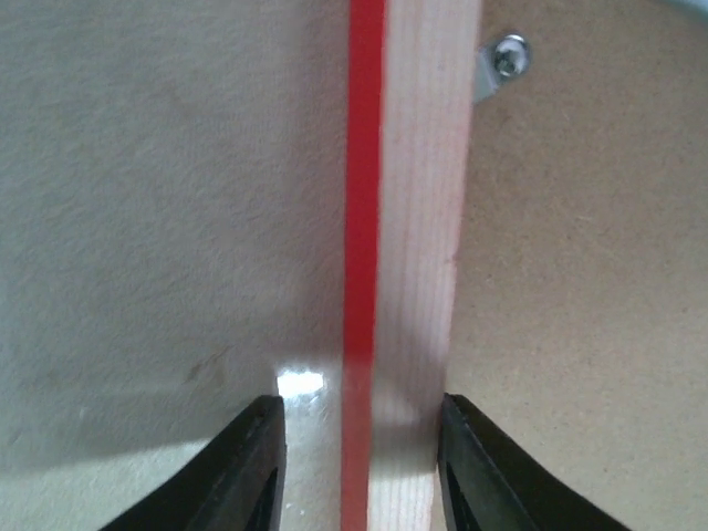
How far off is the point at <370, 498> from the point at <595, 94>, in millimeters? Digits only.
94

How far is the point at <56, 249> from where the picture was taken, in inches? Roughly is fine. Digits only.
3

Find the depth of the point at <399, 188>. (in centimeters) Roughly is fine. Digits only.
7

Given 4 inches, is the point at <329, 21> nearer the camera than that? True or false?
True

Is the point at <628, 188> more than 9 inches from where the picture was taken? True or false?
False

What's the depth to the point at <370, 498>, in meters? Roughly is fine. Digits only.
0.09

